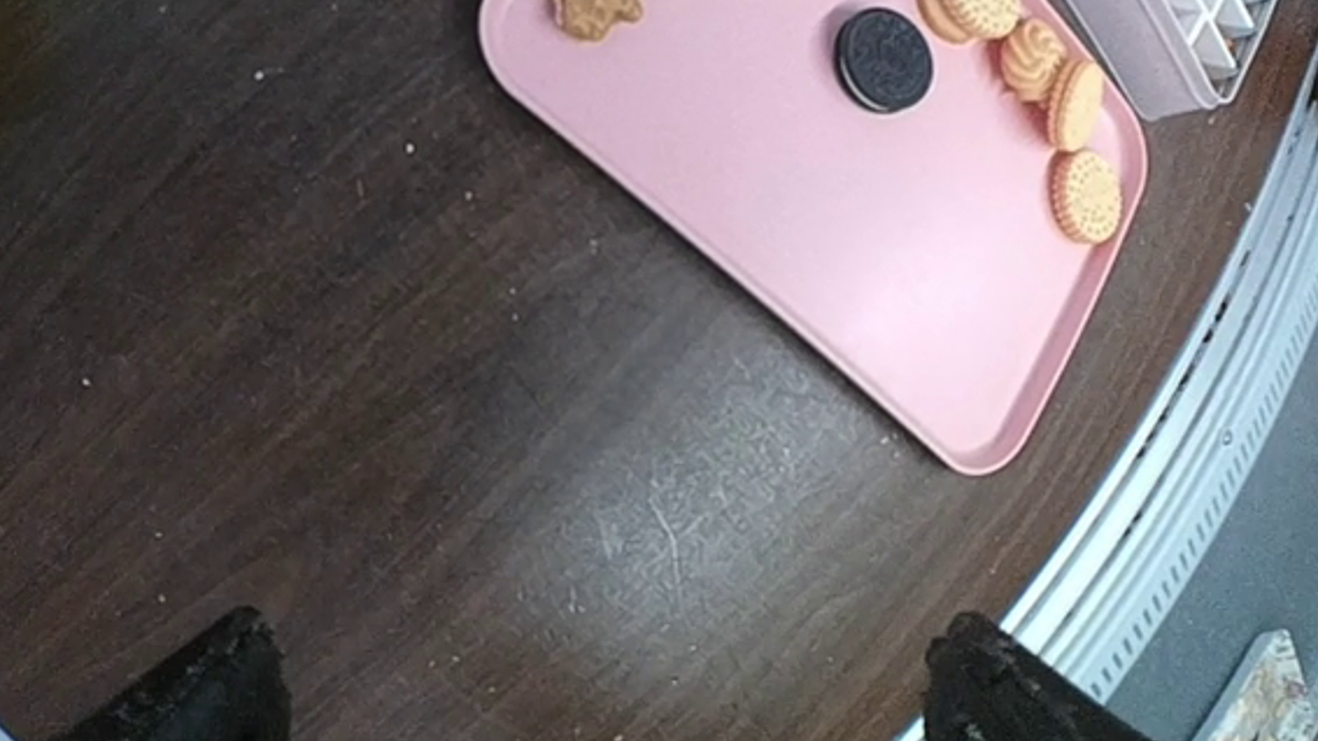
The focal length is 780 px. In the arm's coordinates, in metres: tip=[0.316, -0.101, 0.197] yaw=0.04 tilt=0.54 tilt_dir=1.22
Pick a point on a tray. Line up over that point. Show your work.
Tray: at (900, 238)
Spot straight below the gripper: (491, 442)
Error right in the picture ≈ 0.172 m
Error up in the picture ≈ 0.079 m
Picture right, in the arm's axes = (cos(yaw), sin(yaw)) = (cos(0.04), sin(0.04)) = (0.999, 0.040)
Picture up, in the arm's axes = (-sin(yaw), cos(yaw)) = (-0.040, 0.999)
Move = error right · picture right + error up · picture up = 0.172 · (0.999, 0.040) + 0.079 · (-0.040, 0.999) = (0.169, 0.086) m
Goal = tip + move = (0.316, -0.101) + (0.169, 0.086) = (0.485, -0.015) m
Length of the move = √(0.169² + 0.086²) = 0.190 m
Lined up before moving (within 0.02 m)? 0.190 ≥ 0.02, so no
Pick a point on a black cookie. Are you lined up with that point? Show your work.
Black cookie: at (886, 64)
Spot straight below the gripper: (491, 442)
Error right in the picture ≈ 0.161 m
Error up in the picture ≈ 0.152 m
Picture right, in the arm's axes = (cos(yaw), sin(yaw)) = (cos(0.04), sin(0.04)) = (0.999, 0.040)
Picture up, in the arm's axes = (-sin(yaw), cos(yaw)) = (-0.040, 0.999)
Move = error right · picture right + error up · picture up = 0.161 · (0.999, 0.040) + 0.152 · (-0.040, 0.999) = (0.155, 0.158) m
Goal = tip + move = (0.316, -0.101) + (0.155, 0.158) = (0.471, 0.057) m
Length of the move = √(0.155² + 0.158²) = 0.221 m
Lined up (within 0.02 m)? 0.221 ≥ 0.02, so no
